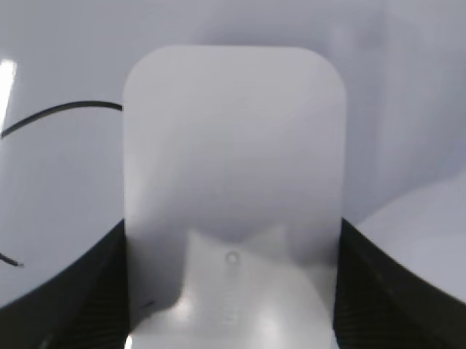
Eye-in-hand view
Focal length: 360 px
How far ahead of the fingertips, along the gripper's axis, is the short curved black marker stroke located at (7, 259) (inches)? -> Around 0.9 inches
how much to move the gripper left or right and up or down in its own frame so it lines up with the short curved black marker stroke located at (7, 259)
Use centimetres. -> Left: 9.4 centimetres; down: 2.7 centimetres
